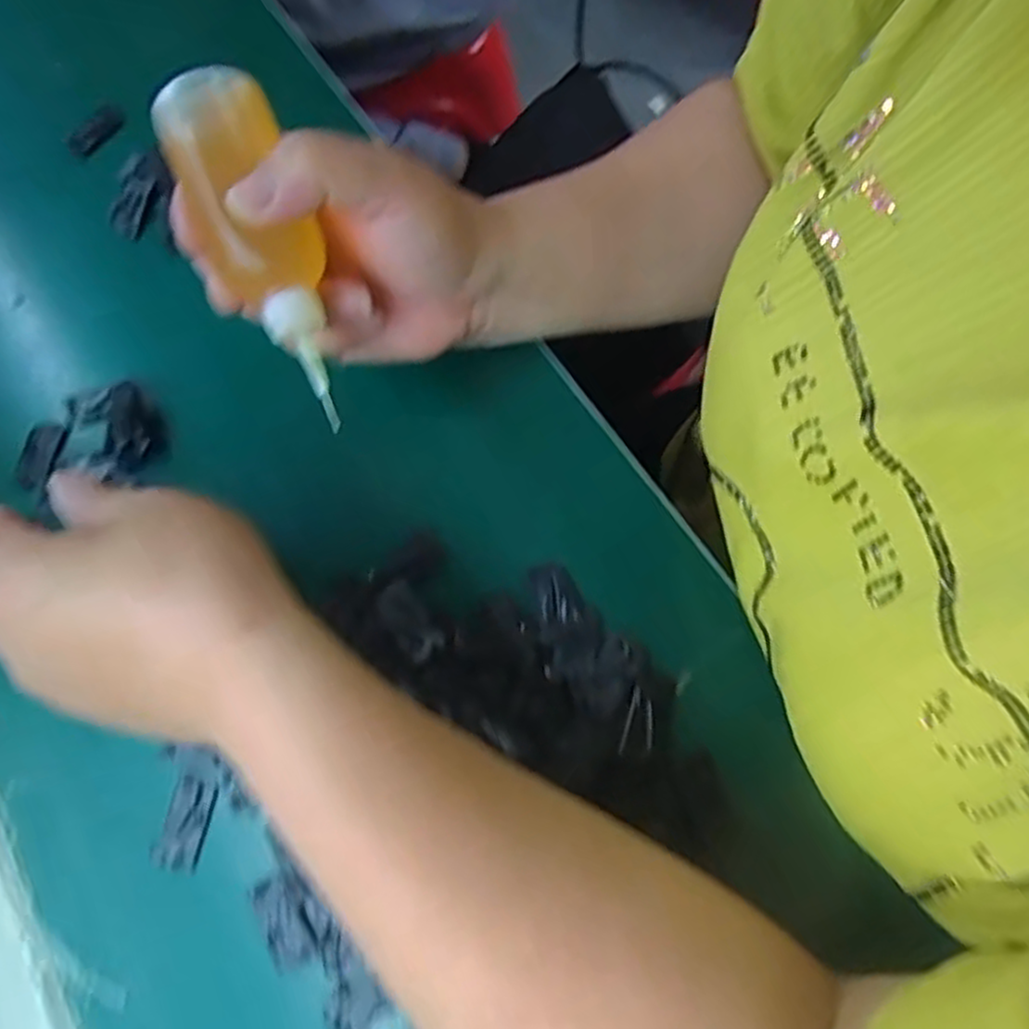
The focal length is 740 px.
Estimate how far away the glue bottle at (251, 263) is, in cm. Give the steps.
Edges: (188, 69), (338, 431)
Actual span ≈ 13.6 cm
Span in the image = √((338 - 188)² + (431 - 69)²) = 392 px
Depth = focal length × actual span / span in the image = 740 × 13.6 / 392 = 25.7 cm
